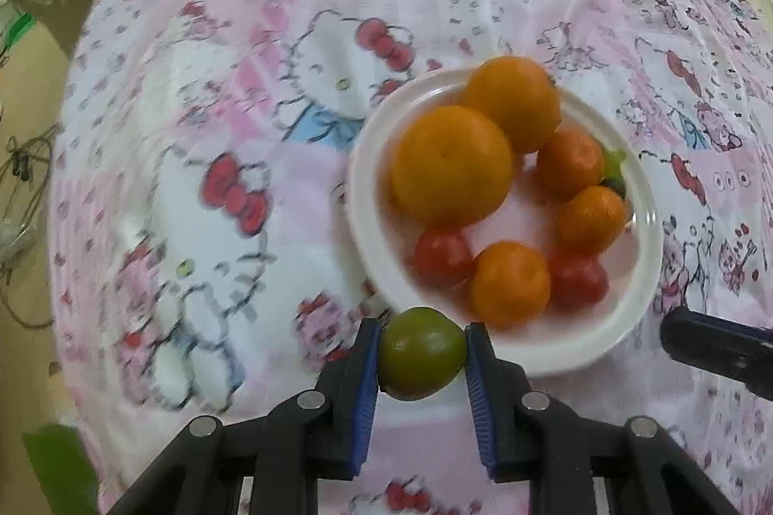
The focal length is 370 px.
Which way does the small red tomato located at (443, 261) have to go in the picture to reach the tangerine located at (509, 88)? Up or down?
up
To place the tangerine at the white plate located at (552, 344), would a person move it down or up in the picture?
down
For grasp planning: is the width of the small red tomato located at (443, 261) more than 18 millimetres?
yes
